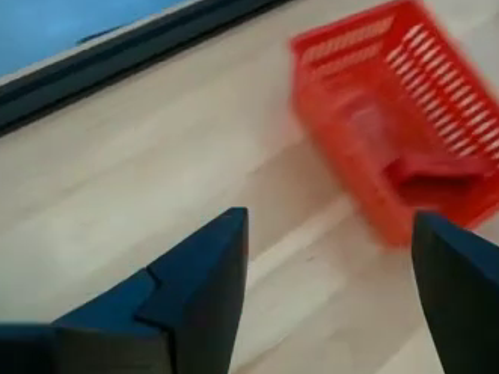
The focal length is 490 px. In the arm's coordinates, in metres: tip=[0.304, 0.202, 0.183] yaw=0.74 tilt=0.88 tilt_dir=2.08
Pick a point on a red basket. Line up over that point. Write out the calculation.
Red basket: pixel (418, 141)
Going straight down, the gripper lands at: (211, 337)
Gap right in the image ~ 0.141 m
Gap up in the image ~ 0.139 m
Image right, in the arm's axes = (cos(yaw), sin(yaw)) = (cos(0.74), sin(0.74)) = (0.738, 0.674)
Image up, in the arm's axes = (-sin(yaw), cos(yaw)) = (-0.674, 0.738)
Move = gap right * image right + gap up * image up = 0.141 * (0.738, 0.674) + 0.139 * (-0.674, 0.738) = (0.010, 0.198) m
Goal = tip + move = (0.304, 0.202) + (0.010, 0.198) = (0.314, 0.400) m
Distance to move = sqrt(0.010**2 + 0.198**2) = 0.198 m
Lined up before the move (within 0.02 m)? 0.198 >= 0.02, so no
